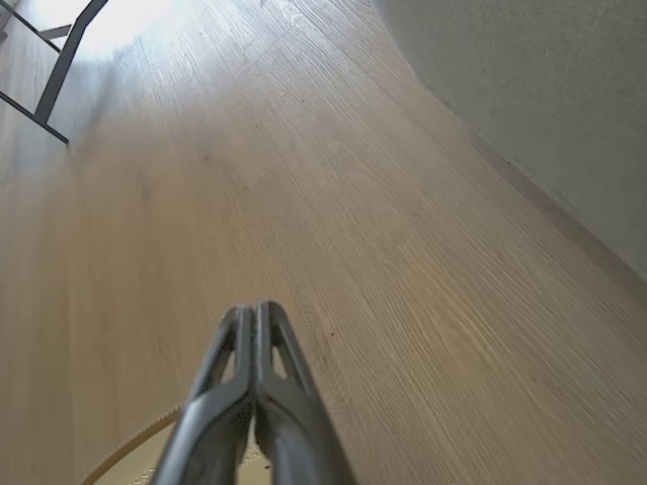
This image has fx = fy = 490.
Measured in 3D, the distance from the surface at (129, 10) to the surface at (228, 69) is 80.5 centimeters.
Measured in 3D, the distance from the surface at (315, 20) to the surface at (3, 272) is 103.1 centimeters.
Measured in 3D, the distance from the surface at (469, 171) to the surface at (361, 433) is 32.1 centimeters.
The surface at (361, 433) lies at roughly 52.8 centimeters from the camera.
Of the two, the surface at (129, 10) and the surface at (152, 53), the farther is the surface at (129, 10).
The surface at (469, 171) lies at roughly 60.3 centimeters from the camera.
